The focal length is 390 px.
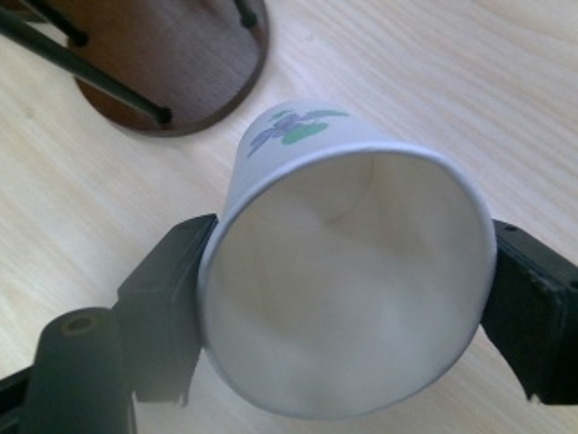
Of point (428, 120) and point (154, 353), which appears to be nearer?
point (154, 353)

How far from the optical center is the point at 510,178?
0.182 m

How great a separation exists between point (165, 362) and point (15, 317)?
19.8 centimetres

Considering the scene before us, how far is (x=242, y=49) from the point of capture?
195mm

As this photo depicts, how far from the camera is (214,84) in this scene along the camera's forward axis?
197 millimetres

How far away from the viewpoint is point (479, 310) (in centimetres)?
8.4

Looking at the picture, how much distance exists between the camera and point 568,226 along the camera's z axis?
0.581 ft

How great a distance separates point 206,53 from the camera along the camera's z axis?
0.198 m

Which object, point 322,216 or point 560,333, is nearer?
point 560,333

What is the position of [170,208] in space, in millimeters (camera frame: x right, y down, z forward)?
(-61, -4, 207)

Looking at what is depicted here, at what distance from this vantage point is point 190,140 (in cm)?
20.8

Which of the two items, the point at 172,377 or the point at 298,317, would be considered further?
the point at 298,317

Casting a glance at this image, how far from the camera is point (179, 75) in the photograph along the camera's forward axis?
0.200 metres

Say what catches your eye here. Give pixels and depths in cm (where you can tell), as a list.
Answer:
- holder [168,62]: 20.1 cm
- cup [349,279]

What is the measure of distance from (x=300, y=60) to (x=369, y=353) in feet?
0.513

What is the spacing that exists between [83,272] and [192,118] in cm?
10.0

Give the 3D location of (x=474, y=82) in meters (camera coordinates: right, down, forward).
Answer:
(0.091, -0.066, 0.188)

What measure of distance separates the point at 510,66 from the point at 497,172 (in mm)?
53
